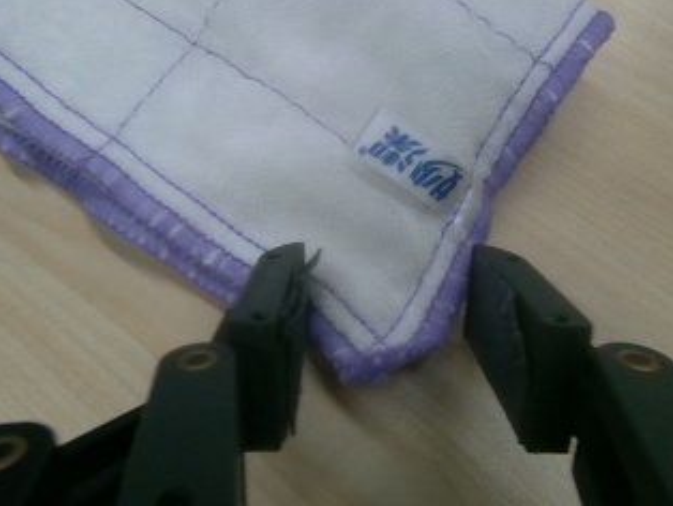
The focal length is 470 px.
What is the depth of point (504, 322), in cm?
7.8
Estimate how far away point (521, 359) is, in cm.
7.3
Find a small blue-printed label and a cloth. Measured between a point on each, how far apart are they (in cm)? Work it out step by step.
Small blue-printed label: at (397, 151), depth ≈ 11.8 cm
Cloth: at (251, 121), depth ≈ 12.6 cm
Gap in the image plane ≈ 4.0 cm
Depth gap = 12.6 − 11.8 = 0.8 cm
Total distance = √(gap in the image plane² + depth gap²) = √(4.0² + 0.8²) = 4.1 cm
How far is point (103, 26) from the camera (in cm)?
13.4
